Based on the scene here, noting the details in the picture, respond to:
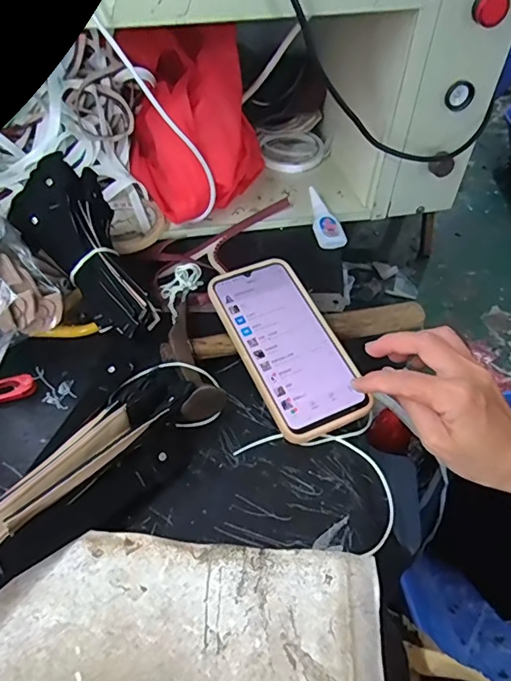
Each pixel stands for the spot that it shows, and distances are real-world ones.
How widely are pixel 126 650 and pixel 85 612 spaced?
3.1cm

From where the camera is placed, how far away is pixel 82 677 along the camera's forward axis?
252 millimetres

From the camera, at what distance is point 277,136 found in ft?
2.199

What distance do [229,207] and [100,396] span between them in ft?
0.930

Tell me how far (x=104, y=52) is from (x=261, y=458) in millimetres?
481

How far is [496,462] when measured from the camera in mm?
324

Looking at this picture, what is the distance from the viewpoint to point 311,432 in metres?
0.381

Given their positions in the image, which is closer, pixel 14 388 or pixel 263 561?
pixel 263 561

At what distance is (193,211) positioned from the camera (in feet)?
1.727

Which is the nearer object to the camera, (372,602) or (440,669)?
(372,602)

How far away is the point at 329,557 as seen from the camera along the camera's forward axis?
29.8cm

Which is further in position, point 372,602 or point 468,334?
point 468,334

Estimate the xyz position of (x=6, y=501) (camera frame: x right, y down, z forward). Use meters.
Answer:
(-0.148, 0.096, 0.298)

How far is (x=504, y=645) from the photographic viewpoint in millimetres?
873

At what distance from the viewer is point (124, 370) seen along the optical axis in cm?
41.5

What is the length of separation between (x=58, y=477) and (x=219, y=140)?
0.374 meters

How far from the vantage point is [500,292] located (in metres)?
1.582

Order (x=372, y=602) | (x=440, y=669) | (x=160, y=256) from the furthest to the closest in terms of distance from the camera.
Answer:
(x=160, y=256) → (x=440, y=669) → (x=372, y=602)

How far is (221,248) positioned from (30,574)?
1.212 feet

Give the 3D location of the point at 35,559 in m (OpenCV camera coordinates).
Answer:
(-0.123, 0.122, 0.280)

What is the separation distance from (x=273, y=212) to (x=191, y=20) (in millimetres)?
219

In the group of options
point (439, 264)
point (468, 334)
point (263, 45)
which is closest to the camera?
point (263, 45)

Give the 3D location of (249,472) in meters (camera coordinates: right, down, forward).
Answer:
(-0.005, 0.095, 0.362)
